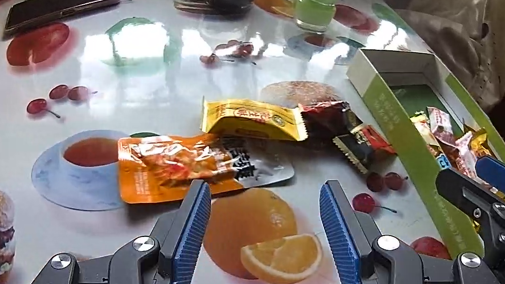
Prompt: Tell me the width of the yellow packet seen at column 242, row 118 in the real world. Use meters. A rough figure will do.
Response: Width-wise, the yellow packet seen at column 242, row 118 comes in at 0.03m.

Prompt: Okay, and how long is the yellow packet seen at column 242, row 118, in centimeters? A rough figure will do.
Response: Physically, the yellow packet seen at column 242, row 118 is about 8cm in length.

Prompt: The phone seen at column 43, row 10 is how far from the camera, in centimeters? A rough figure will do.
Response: Measured from the camera, the phone seen at column 43, row 10 is 27cm away.

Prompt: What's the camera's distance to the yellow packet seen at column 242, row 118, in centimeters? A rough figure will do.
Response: The yellow packet seen at column 242, row 118 appears at a camera distance of 21cm.

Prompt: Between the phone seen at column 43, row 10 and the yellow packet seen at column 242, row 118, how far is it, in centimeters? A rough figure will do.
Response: As the crow flies, the yellow packet seen at column 242, row 118 to the phone seen at column 43, row 10 is 30cm.

